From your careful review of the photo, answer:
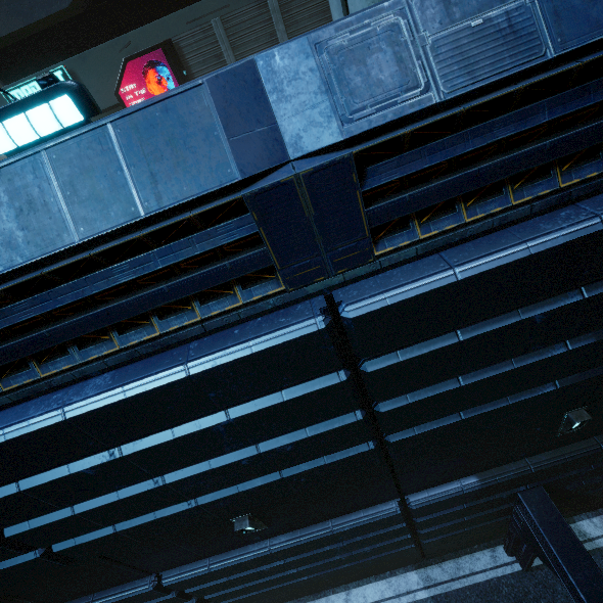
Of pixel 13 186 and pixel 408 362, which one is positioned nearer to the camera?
pixel 13 186

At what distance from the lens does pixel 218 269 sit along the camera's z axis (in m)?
3.33

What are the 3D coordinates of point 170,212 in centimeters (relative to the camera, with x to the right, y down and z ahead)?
(-119, -81, 302)

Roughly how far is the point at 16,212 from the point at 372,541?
30.7 ft

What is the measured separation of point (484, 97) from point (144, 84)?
488 inches

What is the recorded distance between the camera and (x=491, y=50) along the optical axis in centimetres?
270

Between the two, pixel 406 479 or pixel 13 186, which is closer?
pixel 13 186

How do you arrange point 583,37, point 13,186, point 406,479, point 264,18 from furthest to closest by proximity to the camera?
point 264,18 → point 406,479 → point 13,186 → point 583,37

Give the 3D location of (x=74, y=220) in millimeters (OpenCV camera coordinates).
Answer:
(-2063, -736, 3059)

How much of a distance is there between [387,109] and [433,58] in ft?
1.82

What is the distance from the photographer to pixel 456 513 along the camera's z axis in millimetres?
7622

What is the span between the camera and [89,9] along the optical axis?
11146mm

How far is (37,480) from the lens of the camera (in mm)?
4372

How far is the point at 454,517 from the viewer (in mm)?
7782

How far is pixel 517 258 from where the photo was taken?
10.6 ft

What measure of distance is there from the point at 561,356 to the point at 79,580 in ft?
33.6

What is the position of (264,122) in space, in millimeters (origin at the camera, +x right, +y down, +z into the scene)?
(-339, -1659, 3072)

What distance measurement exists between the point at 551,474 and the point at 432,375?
559 centimetres

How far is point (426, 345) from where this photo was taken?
3.89 m

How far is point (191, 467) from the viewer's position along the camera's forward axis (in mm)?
4801

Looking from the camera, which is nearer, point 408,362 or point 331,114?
point 331,114

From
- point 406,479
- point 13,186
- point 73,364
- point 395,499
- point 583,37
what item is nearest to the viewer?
point 583,37

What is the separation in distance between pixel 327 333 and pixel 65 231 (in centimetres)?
265
